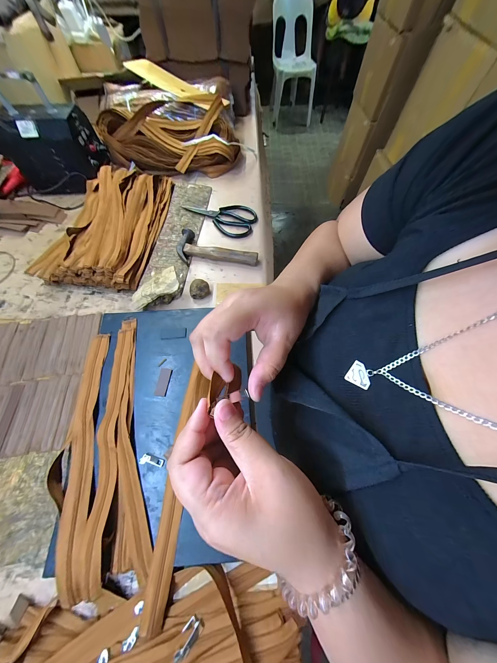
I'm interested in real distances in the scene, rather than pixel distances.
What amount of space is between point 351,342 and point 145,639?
447mm

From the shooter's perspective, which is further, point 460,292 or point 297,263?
point 297,263

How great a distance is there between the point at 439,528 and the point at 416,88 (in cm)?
169.9

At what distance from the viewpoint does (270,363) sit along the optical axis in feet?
0.584

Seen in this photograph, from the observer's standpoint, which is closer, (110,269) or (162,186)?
(110,269)

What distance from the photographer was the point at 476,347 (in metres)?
0.144

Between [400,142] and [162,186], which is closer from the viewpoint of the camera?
[162,186]

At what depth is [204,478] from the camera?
136 mm

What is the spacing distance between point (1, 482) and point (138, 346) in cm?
29.0

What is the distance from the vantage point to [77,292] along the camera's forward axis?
1.612 ft

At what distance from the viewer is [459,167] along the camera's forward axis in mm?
160

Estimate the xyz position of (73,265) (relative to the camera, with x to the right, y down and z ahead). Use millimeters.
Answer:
(-369, -140, 450)

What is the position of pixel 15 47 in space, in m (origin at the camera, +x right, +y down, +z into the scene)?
(-0.595, -0.726, 0.544)

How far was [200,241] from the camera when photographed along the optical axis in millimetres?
548

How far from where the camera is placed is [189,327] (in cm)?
43.7

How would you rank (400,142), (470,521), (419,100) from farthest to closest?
(400,142)
(419,100)
(470,521)

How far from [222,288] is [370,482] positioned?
17.01 inches

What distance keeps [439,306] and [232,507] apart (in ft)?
0.663

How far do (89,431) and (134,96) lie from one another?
90.9 cm

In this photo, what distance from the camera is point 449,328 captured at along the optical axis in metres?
0.155

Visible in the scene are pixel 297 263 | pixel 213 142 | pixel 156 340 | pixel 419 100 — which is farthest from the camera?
pixel 419 100

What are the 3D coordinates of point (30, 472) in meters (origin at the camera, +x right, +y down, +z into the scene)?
(-0.356, 0.230, 0.348)

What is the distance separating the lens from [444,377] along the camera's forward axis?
153mm
